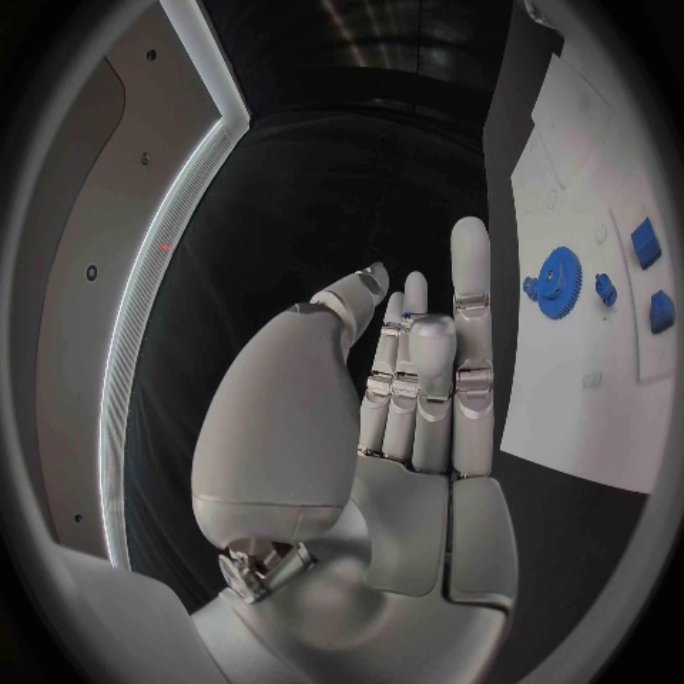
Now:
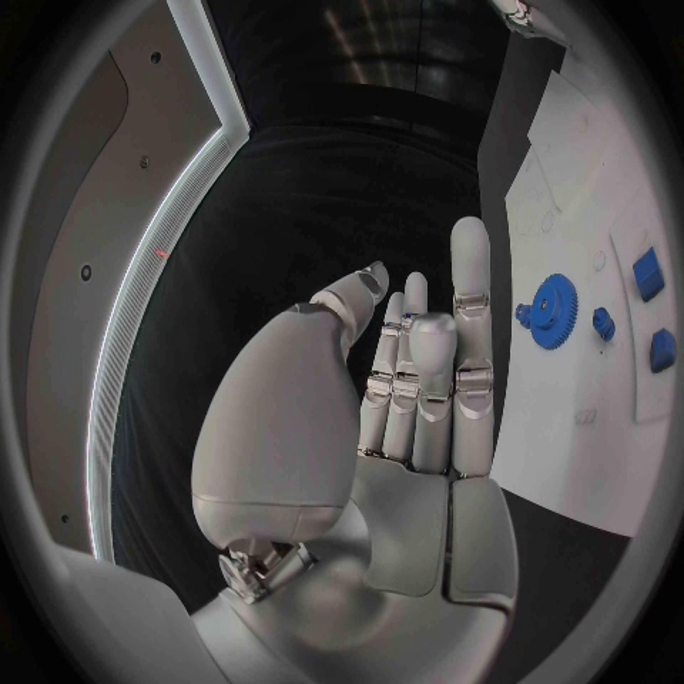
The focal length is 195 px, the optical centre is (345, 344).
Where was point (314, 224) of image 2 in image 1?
[319, 209]
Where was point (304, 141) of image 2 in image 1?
[305, 128]
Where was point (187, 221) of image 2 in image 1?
[190, 215]
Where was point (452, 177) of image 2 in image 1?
[456, 158]
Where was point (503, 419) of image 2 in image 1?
[513, 392]
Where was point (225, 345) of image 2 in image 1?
[234, 333]
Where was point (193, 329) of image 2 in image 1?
[200, 320]
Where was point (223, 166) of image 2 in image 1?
[223, 157]
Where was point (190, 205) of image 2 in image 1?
[192, 199]
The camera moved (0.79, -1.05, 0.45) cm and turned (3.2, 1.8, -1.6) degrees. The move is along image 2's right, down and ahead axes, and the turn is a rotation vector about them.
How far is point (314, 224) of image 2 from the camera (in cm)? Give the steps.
Match in image 1: (319, 209)
Lens distortion: too large to triangulate
Depth by eye ≈ 67.9 cm
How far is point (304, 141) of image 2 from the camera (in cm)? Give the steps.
Match in image 1: (305, 128)
Lens distortion: too large to triangulate
Depth by eye ≈ 86.8 cm
